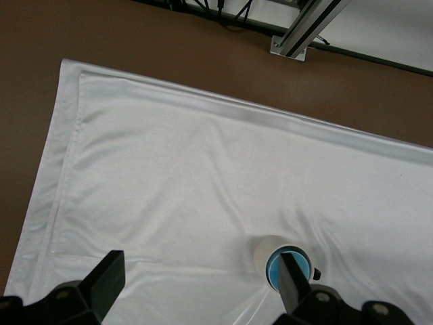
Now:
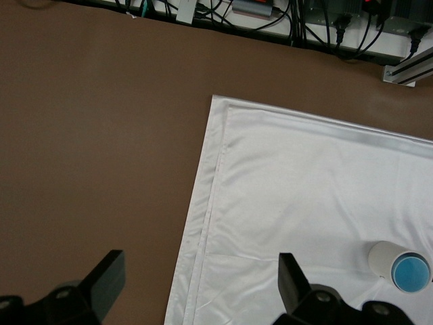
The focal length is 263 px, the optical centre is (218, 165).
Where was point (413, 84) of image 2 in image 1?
[302, 58]
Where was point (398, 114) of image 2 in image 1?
[288, 91]
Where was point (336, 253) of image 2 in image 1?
[217, 251]
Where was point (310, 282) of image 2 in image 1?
[184, 287]
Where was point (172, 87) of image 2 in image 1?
[13, 47]
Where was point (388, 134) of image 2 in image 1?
[276, 112]
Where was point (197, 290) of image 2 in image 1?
hidden
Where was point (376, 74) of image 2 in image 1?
[263, 45]
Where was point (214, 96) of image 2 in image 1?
[64, 60]
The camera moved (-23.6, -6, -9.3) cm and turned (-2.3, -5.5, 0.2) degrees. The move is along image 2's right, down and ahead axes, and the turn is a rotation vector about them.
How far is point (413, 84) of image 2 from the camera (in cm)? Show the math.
In image 1: (302, 58)
Lens distortion: small
Without the rotation = (302, 58) rotated by (2.3, 5.5, -0.2) degrees = (332, 41)
Parallax in x = 332 − 413 = -81 px
Pixels from centre = 332 − 218 = 114 px
Depth = (focal length × move right − pixels from centre × move ahead) ÷ parallax = (263 × (-23.6) − 114 × (-9.3)) ÷ (-81) = (-6206.8 − (-1060.2)) ÷ (-81) = -5146.6 ÷ (-81) = 63.5 cm
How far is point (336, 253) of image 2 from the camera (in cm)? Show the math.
In image 1: (217, 251)
Lens distortion: small
Without the rotation = (217, 251) rotated by (2.3, 5.5, -0.2) degrees = (242, 240)
Parallax in x = 242 − 336 = -94 px
Pixels from centre = 242 − 218 = 24 px
Depth = (focal length × move right − pixels from centre × move ahead) ÷ parallax = (263 × (-23.6) − 24 × (-9.3)) ÷ (-94) = (-6206.8 − (-223.2)) ÷ (-94) = -5983.6 ÷ (-94) = 63.7 cm
